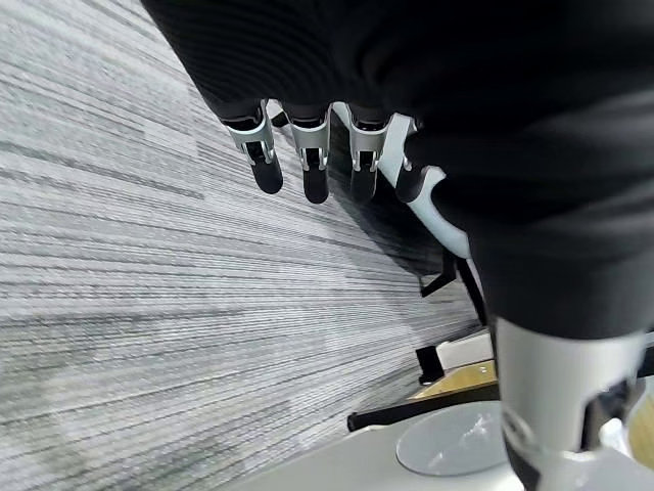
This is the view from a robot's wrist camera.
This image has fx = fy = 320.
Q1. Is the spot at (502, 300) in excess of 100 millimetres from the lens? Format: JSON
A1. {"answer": false}

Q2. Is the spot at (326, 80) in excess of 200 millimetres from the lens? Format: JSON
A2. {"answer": false}

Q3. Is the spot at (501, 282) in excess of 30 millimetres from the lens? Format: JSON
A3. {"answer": true}

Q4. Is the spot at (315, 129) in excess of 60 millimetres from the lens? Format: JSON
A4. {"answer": true}

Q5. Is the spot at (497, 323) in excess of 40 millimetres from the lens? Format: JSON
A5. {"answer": true}

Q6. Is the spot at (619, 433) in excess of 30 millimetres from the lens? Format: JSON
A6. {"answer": true}

